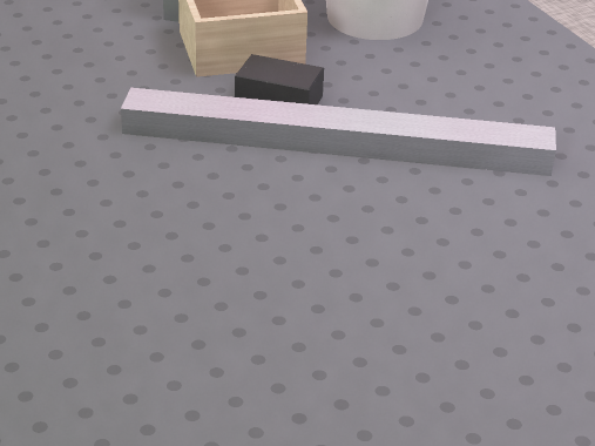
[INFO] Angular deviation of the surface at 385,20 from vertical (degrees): 7 deg
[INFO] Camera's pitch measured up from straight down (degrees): 54 deg
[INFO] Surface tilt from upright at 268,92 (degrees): 0 deg
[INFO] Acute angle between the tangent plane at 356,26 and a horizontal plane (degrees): 82 deg
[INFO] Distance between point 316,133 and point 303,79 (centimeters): 5.3cm
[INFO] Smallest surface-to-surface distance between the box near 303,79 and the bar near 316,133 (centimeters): 1.1cm
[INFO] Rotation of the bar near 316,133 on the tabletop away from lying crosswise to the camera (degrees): 8 deg
